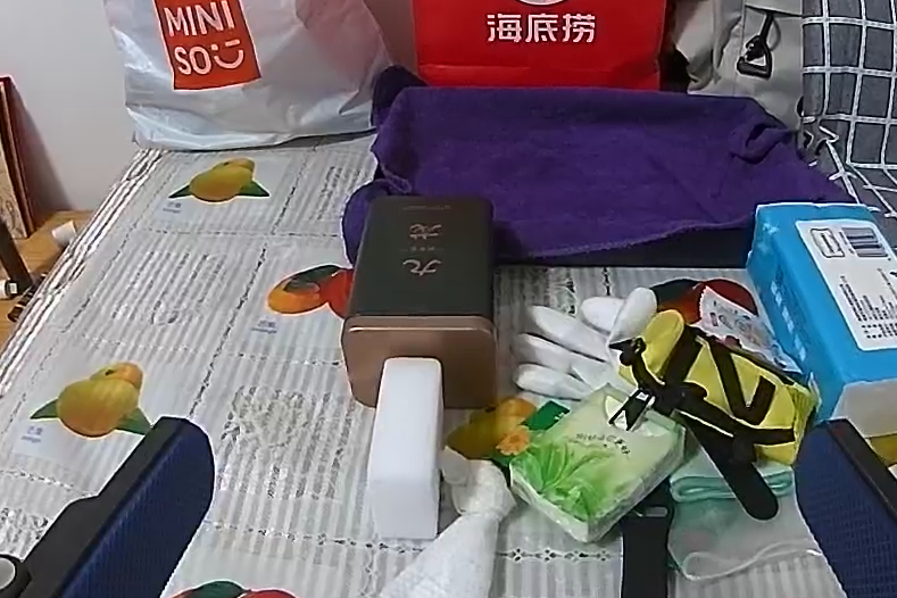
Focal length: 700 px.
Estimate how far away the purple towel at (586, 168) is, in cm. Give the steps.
Actual size ≈ 35.1 cm
Opposite edges: (378, 162), (821, 175)
Apparent size = √((821 − 378)² + (175 − 162)²) = 443 px
Distance = focal length × actual size / apparent size = 700 × 35.1 / 443 = 55.5 cm
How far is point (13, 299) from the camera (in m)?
0.679
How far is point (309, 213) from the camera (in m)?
0.534
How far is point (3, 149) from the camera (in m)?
0.737
